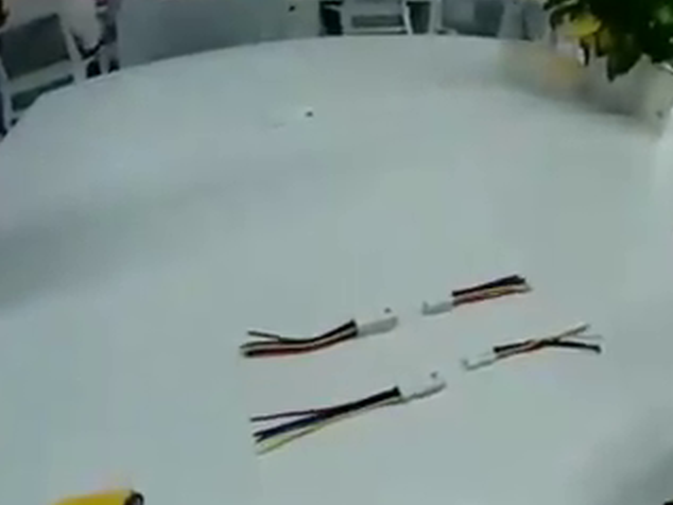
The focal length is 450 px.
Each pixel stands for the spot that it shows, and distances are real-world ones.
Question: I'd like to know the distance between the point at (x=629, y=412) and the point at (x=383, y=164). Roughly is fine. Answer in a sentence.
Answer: The distance of the point at (x=629, y=412) from the point at (x=383, y=164) is about 32 centimetres.

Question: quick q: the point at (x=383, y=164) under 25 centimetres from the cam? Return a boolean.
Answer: false

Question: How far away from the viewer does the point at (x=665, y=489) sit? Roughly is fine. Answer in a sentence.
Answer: The point at (x=665, y=489) lies at roughly 16 centimetres from the camera.

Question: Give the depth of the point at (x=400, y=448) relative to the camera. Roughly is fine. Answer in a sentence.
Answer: The point at (x=400, y=448) lies at roughly 20 centimetres from the camera.

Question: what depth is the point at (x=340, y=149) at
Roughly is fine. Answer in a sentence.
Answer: Seen from the camera, the point at (x=340, y=149) lies at a depth of 47 centimetres.

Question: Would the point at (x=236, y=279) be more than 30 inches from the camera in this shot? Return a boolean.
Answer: false

